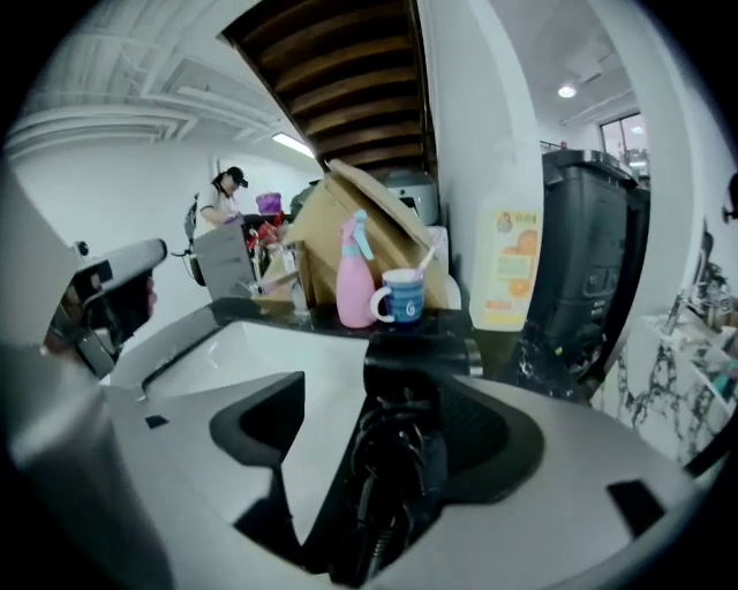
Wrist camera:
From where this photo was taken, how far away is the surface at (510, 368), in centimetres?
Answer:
18.8 cm
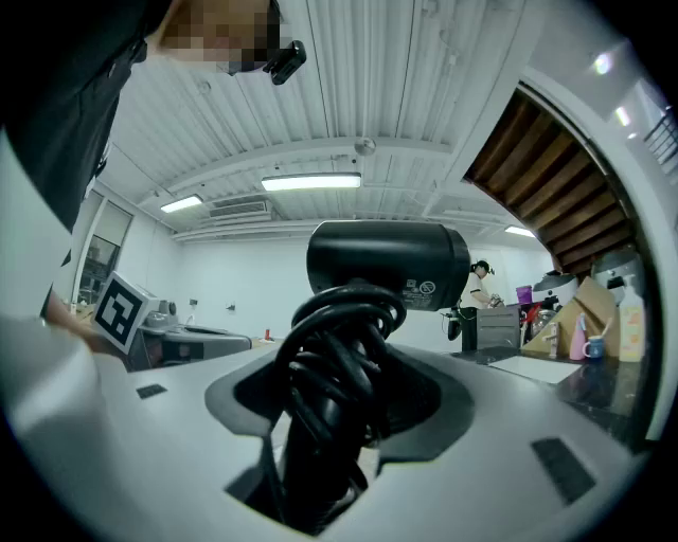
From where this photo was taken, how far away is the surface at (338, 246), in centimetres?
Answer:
11.0 cm
